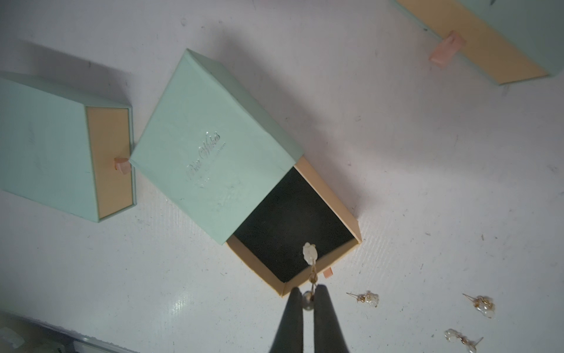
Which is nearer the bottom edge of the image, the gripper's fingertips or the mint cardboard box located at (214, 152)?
The gripper's fingertips
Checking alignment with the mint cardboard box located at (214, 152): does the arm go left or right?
Left
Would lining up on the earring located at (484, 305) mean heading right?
Yes
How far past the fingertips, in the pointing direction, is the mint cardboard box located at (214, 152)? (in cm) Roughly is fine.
7 cm
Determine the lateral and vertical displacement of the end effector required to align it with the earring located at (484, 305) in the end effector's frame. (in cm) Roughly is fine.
Right: 17 cm / down: 9 cm
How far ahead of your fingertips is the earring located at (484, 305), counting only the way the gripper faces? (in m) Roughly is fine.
0.05 m
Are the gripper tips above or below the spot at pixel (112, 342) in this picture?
Above
